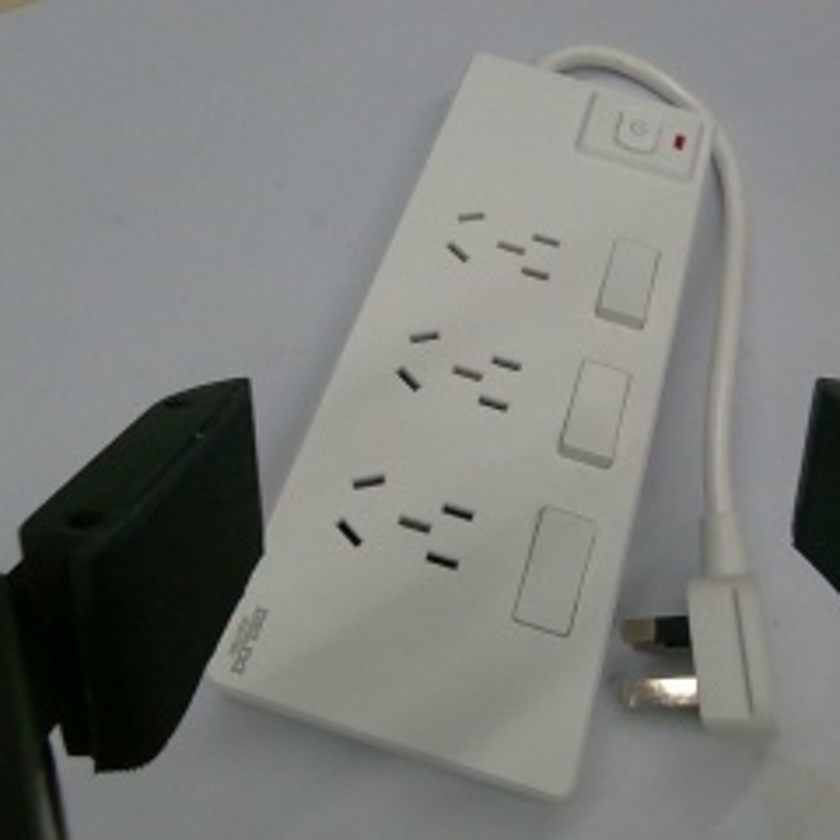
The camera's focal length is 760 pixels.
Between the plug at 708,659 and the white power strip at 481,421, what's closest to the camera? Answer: the plug
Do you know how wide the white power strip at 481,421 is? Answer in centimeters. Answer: 8.4 cm
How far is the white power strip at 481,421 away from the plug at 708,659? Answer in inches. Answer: 3.1 in
